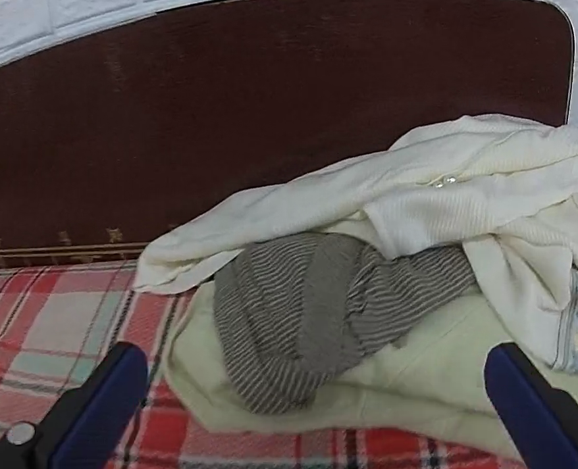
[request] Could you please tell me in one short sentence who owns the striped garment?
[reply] I can't tell who owns it from the photo.
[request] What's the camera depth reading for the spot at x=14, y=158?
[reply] about 360 millimetres
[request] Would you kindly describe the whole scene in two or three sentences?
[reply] A loose pile of clothes or fabric, in cream, grey stripes and pale yellow-green, lies on a red plaid cloth. Behind it is a dark brown panel with a pale wall visible above. Two dark blue gripper fingers reach in from the lower corners.
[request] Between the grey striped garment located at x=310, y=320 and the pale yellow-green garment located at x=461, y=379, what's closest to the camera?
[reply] the pale yellow-green garment
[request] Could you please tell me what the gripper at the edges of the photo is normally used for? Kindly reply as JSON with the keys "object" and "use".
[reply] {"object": "gripper", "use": "grasping, holding and moving objects"}
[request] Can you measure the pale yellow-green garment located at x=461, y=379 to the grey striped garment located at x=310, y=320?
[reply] about 91 millimetres
